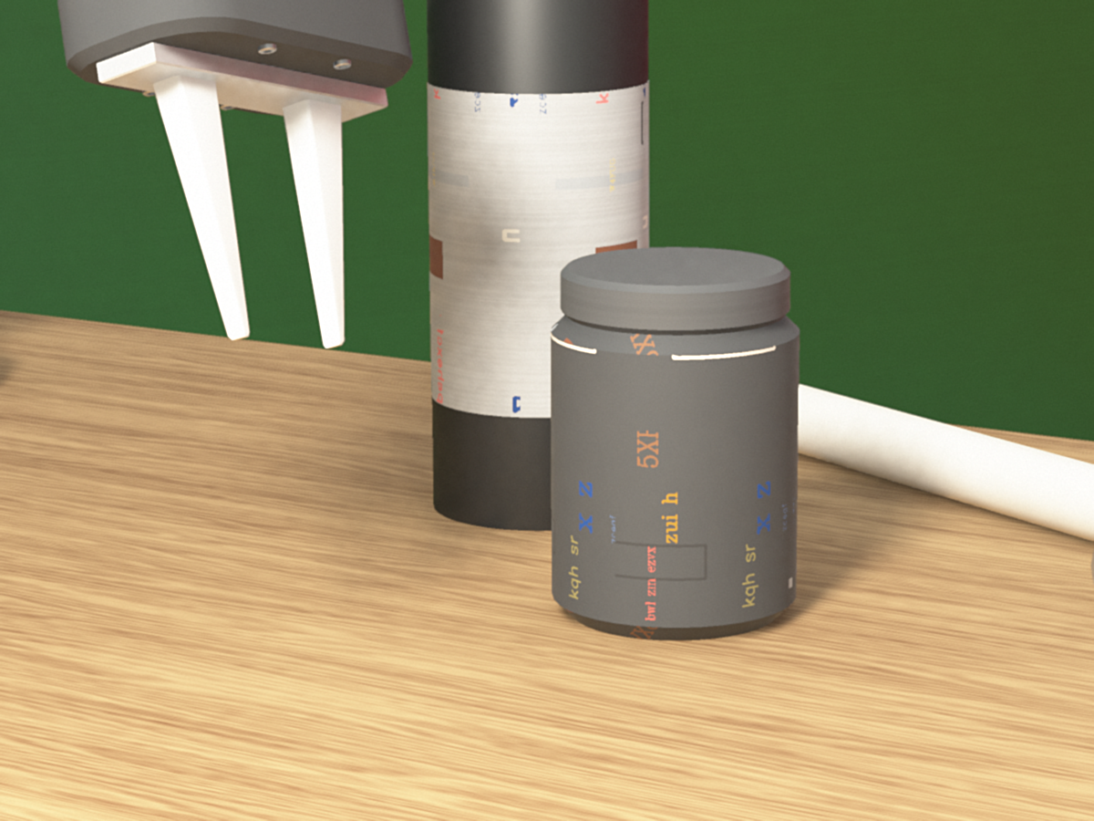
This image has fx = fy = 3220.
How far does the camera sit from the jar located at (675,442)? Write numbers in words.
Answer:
Ninety-six centimetres.
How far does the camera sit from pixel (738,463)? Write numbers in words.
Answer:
Ninety-six centimetres.
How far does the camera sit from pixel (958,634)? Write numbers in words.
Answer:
Ninety-eight centimetres.
